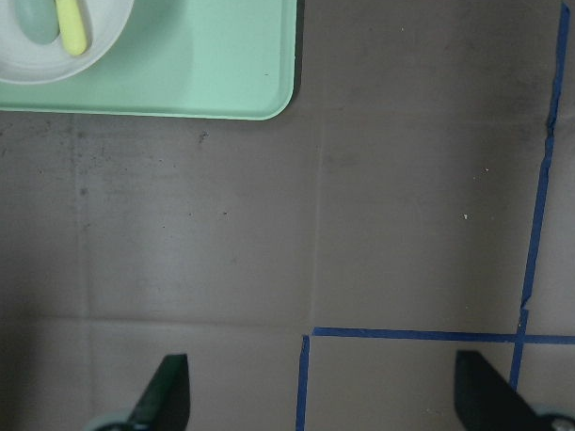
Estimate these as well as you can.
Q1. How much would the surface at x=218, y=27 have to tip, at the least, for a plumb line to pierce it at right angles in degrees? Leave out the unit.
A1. 0

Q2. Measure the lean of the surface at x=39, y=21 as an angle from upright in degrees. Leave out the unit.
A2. 90

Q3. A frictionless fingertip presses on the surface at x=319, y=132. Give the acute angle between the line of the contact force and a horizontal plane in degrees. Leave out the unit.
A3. 90

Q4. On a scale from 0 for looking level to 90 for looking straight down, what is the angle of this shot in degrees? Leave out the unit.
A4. 78

